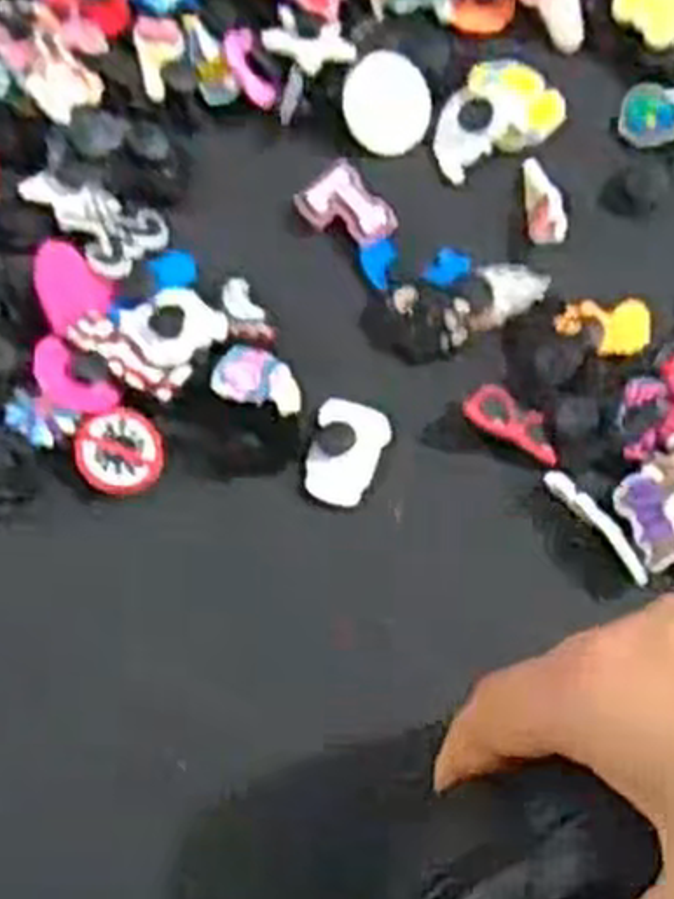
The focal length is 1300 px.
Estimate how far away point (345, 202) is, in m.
0.393
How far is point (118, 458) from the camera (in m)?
0.376
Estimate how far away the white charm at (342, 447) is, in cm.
38.0
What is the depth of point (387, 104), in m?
0.397
